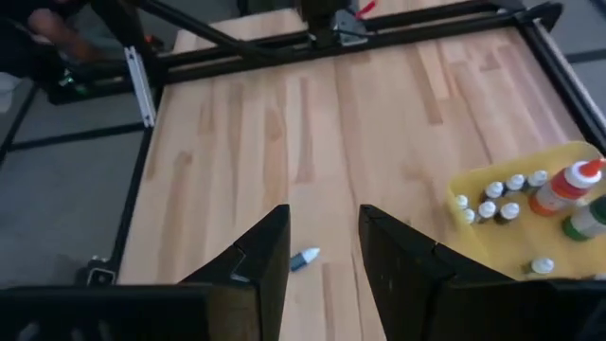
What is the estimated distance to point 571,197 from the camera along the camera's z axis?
356 millimetres

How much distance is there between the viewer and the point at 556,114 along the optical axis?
0.481 metres

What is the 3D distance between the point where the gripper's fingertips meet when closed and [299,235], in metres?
0.359

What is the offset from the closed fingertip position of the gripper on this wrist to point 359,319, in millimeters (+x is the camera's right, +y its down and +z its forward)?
(64, 174, 282)

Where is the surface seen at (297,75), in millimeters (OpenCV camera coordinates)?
(-6, -187, 624)

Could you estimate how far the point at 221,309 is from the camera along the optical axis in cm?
3.8

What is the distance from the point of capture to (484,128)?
0.491 m

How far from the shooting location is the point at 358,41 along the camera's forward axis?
61.0 cm

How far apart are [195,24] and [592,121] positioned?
66.1 cm

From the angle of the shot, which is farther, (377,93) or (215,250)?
(377,93)

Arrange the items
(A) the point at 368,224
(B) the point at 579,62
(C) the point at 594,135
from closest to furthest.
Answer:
(A) the point at 368,224, (C) the point at 594,135, (B) the point at 579,62

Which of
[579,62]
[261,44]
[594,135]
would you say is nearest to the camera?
[594,135]

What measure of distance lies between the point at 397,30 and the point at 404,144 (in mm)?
263

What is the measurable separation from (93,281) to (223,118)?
1.112 feet

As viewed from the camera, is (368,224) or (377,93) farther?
(377,93)

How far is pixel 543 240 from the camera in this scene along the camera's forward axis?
1.301 ft

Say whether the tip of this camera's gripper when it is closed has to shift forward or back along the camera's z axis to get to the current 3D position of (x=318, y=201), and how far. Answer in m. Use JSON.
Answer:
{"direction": "forward", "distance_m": 0.371}

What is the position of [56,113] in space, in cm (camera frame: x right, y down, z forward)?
(-163.9, -36.8, 204.8)

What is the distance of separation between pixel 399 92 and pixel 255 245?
542 mm

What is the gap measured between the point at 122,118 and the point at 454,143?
1.981 metres

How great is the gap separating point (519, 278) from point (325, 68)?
18.47 inches

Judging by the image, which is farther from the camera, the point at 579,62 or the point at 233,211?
the point at 579,62

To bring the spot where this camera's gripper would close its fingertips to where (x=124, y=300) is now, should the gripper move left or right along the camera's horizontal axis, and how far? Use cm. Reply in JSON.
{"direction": "left", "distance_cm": 3.1}

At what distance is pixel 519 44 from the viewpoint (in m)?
0.563

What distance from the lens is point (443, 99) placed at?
1.746 ft

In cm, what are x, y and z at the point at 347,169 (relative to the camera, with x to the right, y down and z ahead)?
(7.6, 0.2, 50.0)

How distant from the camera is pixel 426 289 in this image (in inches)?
2.62
